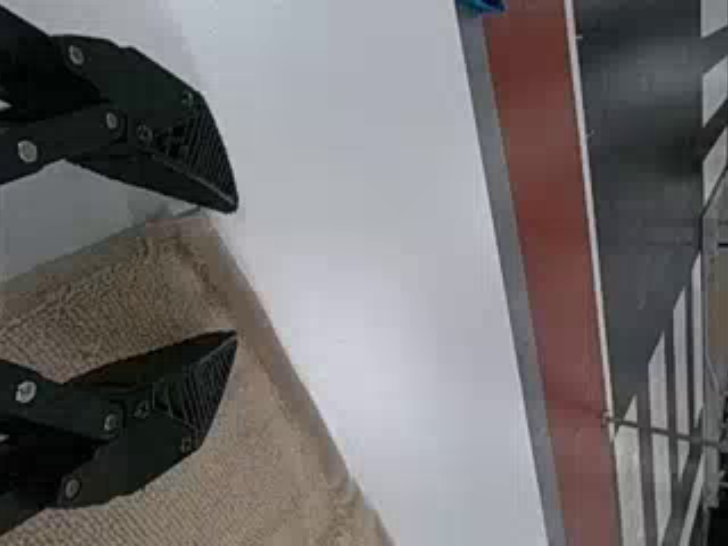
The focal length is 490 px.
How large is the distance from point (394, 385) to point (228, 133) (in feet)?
0.573

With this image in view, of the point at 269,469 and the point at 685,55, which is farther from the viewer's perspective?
the point at 685,55

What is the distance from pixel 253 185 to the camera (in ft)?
0.735

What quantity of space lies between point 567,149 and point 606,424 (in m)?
1.905

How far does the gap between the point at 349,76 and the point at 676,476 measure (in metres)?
6.435

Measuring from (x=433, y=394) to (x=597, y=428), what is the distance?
323.0cm

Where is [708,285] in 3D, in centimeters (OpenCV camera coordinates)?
(432.0, 15.8, 576.3)

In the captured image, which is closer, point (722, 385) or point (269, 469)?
point (269, 469)

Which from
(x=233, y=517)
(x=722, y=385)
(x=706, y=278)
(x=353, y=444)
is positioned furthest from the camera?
(x=722, y=385)

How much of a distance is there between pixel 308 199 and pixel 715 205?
22.949ft

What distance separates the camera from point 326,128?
0.250 m

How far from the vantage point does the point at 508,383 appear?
0.407 metres

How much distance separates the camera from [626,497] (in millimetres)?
3695

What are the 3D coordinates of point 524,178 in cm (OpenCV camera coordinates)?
(72.0, -42.3, 214.7)

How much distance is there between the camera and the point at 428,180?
1.028ft

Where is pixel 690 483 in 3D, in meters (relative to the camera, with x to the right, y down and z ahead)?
(4.088, 2.645, 5.775)

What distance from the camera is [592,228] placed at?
278.8cm

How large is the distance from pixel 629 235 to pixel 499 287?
3.433 m

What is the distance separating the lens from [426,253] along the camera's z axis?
0.317 meters

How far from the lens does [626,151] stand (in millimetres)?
3183

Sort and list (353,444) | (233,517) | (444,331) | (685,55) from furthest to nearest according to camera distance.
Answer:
(685,55)
(444,331)
(353,444)
(233,517)

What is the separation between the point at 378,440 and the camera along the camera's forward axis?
29.7cm

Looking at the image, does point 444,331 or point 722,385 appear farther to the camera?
point 722,385
